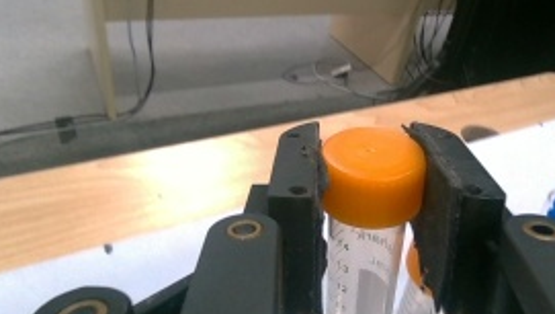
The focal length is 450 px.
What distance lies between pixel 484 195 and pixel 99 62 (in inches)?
60.76

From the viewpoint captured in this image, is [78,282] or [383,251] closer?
[383,251]

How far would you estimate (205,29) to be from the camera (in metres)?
2.261

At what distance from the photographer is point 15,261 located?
0.269 meters

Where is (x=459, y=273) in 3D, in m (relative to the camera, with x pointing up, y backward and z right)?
(-0.022, -0.080, 0.034)

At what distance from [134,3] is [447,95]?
3.716 feet

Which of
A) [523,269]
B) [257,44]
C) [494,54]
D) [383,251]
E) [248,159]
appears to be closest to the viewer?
[523,269]

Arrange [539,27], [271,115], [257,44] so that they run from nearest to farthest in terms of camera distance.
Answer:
[539,27] < [271,115] < [257,44]

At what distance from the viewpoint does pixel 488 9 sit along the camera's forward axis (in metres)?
1.312

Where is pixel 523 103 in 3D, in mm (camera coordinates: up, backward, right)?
(62, -493, 287)

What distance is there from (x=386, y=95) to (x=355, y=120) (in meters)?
1.493

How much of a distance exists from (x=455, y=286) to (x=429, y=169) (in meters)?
0.025

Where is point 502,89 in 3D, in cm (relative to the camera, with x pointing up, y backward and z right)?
(8.3, -51.9, 27.5)

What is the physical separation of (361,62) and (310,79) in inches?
12.83

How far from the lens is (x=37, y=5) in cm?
228.9

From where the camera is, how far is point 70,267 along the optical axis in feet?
0.815

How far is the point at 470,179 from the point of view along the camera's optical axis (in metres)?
0.081

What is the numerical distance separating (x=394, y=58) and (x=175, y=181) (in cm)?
171.5

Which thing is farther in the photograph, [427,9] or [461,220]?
[427,9]

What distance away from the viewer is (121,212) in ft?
1.004

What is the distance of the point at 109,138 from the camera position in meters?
1.474

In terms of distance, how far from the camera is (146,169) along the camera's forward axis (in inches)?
13.52

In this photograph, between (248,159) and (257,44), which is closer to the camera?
(248,159)
